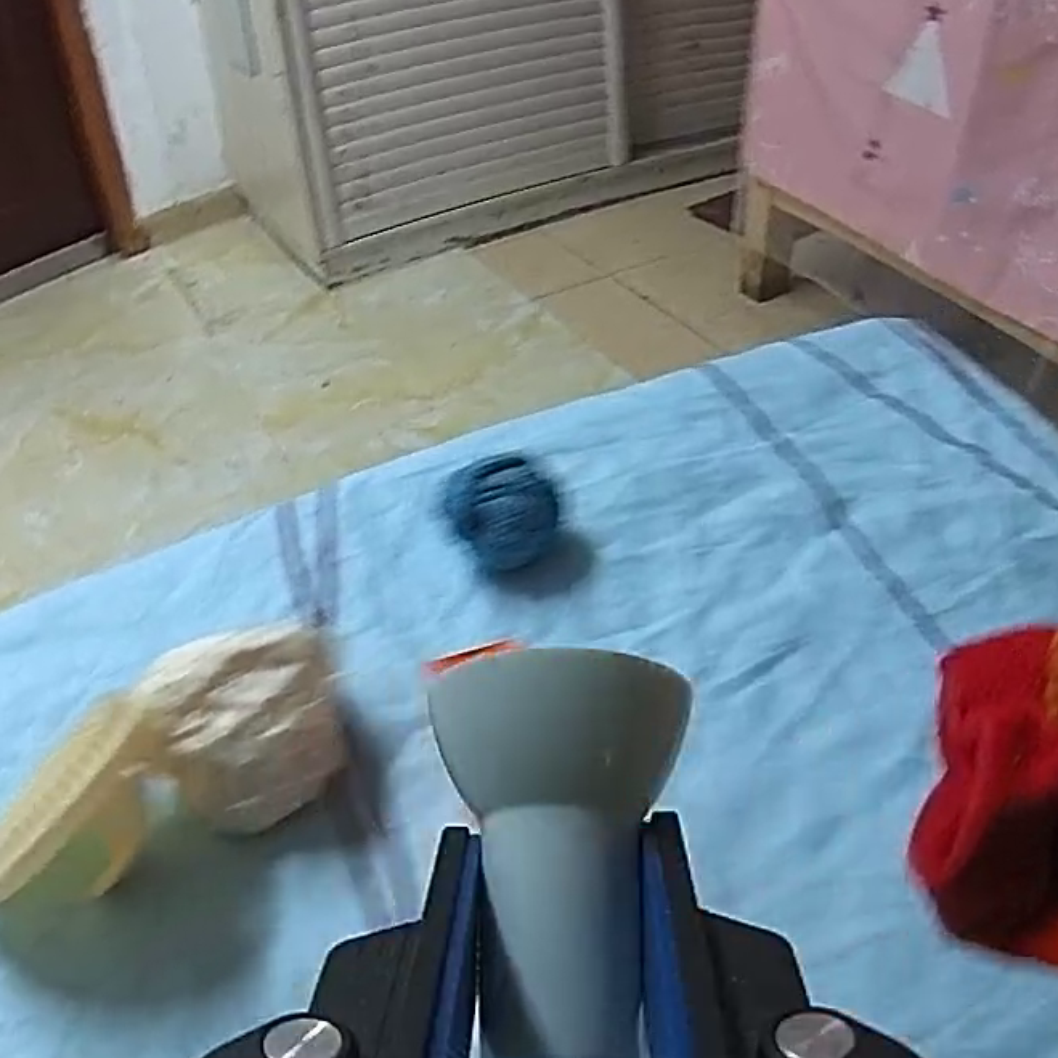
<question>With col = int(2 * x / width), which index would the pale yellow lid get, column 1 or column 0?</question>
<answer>column 0</answer>
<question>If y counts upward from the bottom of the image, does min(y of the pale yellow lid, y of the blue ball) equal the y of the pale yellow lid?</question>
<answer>yes</answer>
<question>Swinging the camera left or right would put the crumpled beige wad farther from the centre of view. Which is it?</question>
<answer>right</answer>
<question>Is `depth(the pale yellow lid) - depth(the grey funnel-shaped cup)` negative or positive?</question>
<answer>positive</answer>
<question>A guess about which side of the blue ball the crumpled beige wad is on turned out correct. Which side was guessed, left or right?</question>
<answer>left</answer>
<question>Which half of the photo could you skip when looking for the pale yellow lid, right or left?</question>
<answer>right</answer>
